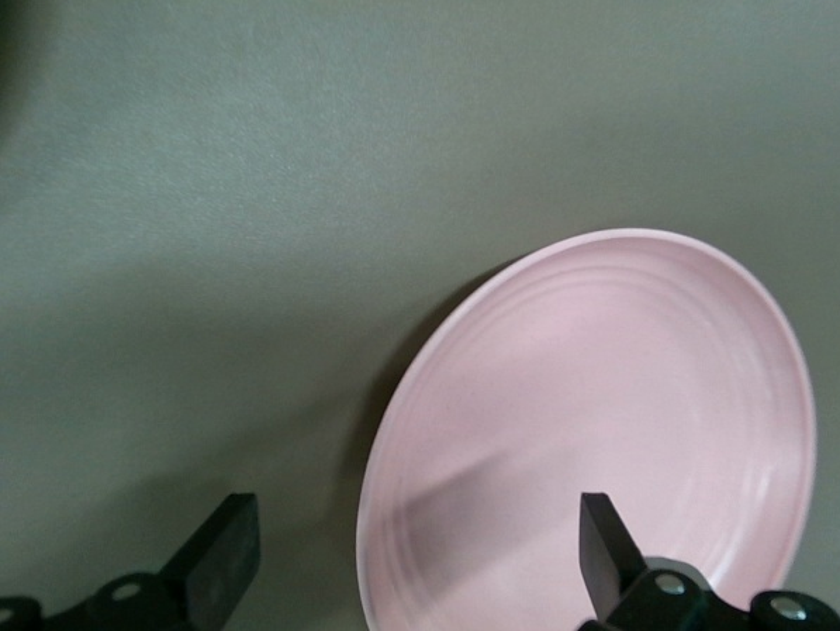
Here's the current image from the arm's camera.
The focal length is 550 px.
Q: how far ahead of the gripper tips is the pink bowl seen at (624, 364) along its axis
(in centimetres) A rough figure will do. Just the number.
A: 6
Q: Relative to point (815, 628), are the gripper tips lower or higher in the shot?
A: higher
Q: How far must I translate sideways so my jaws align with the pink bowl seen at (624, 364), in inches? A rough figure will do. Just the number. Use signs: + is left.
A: -3
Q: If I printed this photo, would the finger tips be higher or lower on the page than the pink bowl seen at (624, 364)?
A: lower
